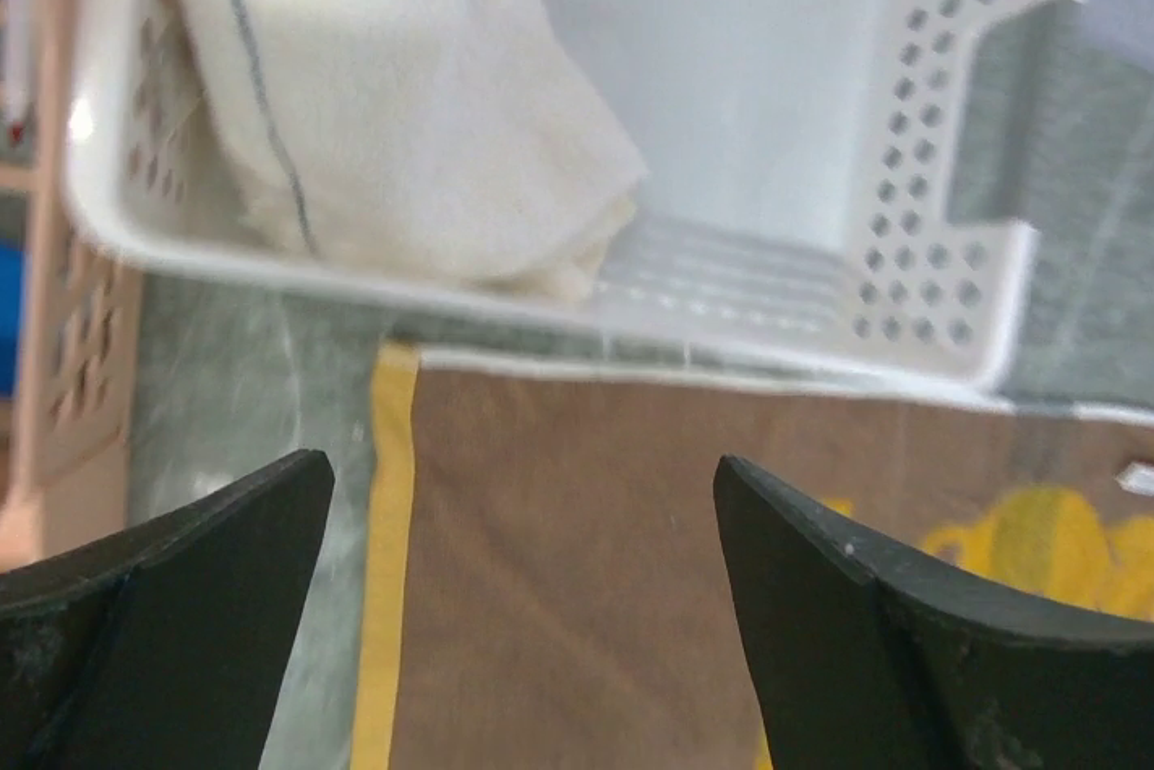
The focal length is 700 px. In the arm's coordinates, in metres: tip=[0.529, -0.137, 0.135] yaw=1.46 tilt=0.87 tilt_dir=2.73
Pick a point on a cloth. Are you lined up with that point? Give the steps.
Cloth: at (553, 647)
Where the gripper would land, going straight down: (423, 409)
Error right in the picture ≈ 0.056 m
Error up in the picture ≈ -0.103 m
Picture right, in the arm's axes = (cos(yaw), sin(yaw)) = (cos(1.46), sin(1.46)) = (0.111, 0.994)
Picture up, in the arm's axes = (-sin(yaw), cos(yaw)) = (-0.994, 0.111)
Move = error right * picture right + error up * picture up = 0.056 * (0.111, 0.994) + (-0.103) * (-0.994, 0.111) = (0.109, 0.044) m
Target = tip + move = (0.529, -0.137) + (0.109, 0.044) = (0.638, -0.093) m
Length of the move = sqrt(0.109^2 + 0.044^2) = 0.118 m
Lined up (within 0.02 m)? 0.118 >= 0.02, so no
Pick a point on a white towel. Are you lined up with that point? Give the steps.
White towel: at (433, 158)
Where the gripper would land, going straight down: (423, 409)
Error right in the picture ≈ -0.009 m
Error up in the picture ≈ 0.078 m
Picture right, in the arm's axes = (cos(yaw), sin(yaw)) = (cos(1.46), sin(1.46)) = (0.111, 0.994)
Picture up, in the arm's axes = (-sin(yaw), cos(yaw)) = (-0.994, 0.111)
Move = error right * picture right + error up * picture up = -0.009 * (0.111, 0.994) + 0.078 * (-0.994, 0.111) = (-0.079, 0.000) m
Target = tip + move = (0.529, -0.137) + (-0.079, 0.000) = (0.450, -0.137) m
Length of the move = sqrt((-0.079)^2 + 0.000^2) = 0.079 m
Lined up (within 0.02 m)? 0.079 >= 0.02, so no
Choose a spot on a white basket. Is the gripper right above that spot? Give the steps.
White basket: at (791, 260)
Where the gripper would land, going straight down: (423, 409)
Error right in the picture ≈ 0.162 m
Error up in the picture ≈ 0.063 m
Picture right, in the arm's axes = (cos(yaw), sin(yaw)) = (cos(1.46), sin(1.46)) = (0.111, 0.994)
Picture up, in the arm's axes = (-sin(yaw), cos(yaw)) = (-0.994, 0.111)
Move = error right * picture right + error up * picture up = 0.162 * (0.111, 0.994) + 0.063 * (-0.994, 0.111) = (-0.045, 0.168) m
Target = tip + move = (0.529, -0.137) + (-0.045, 0.168) = (0.484, 0.031) m
Length of the move = sqrt((-0.045)^2 + 0.168^2) = 0.174 m
Lined up (within 0.02 m)? 0.174 >= 0.02, so no
